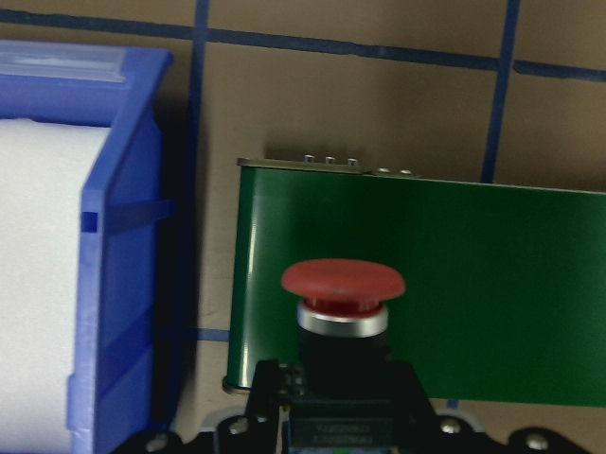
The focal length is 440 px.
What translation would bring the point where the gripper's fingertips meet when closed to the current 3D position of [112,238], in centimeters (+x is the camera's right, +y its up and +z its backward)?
(-11.5, 5.2, -7.2)

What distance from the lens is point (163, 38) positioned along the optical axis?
13.37 inches

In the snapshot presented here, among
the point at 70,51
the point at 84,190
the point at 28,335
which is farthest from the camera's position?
the point at 28,335

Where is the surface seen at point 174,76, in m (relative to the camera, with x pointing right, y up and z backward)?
(-0.102, 0.119, -0.343)

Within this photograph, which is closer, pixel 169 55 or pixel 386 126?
pixel 169 55

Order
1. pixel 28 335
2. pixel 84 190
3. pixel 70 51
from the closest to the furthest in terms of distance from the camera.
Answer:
pixel 84 190, pixel 70 51, pixel 28 335

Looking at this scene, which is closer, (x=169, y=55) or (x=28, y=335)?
(x=169, y=55)

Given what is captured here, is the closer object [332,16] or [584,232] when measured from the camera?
[584,232]

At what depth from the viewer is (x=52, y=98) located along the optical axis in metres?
0.29

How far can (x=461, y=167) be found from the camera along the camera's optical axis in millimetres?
357

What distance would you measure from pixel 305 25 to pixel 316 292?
268 mm

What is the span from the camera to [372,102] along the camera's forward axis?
1.145 ft

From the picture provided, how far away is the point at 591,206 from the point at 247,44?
0.897 ft

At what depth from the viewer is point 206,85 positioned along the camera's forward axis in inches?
13.54

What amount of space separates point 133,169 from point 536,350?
29.4 cm

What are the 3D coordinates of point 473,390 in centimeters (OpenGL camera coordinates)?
(11.7, -11.2, -30.4)

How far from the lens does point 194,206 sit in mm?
354

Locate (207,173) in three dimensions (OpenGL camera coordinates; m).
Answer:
(-0.078, 0.044, -0.352)

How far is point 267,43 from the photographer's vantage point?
34.2 centimetres

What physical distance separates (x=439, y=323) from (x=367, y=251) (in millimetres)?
71

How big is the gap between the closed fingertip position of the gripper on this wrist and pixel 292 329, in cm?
13.8

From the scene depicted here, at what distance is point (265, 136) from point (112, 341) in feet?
0.61

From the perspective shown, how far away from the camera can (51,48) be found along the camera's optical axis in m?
0.29

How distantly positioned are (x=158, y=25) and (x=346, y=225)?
215mm

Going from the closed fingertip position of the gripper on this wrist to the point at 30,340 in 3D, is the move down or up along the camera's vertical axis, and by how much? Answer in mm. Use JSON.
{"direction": "down", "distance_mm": 26}

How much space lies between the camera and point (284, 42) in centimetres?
34.2

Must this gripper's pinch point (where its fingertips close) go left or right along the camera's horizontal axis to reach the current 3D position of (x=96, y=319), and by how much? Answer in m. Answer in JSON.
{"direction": "left", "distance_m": 0.118}
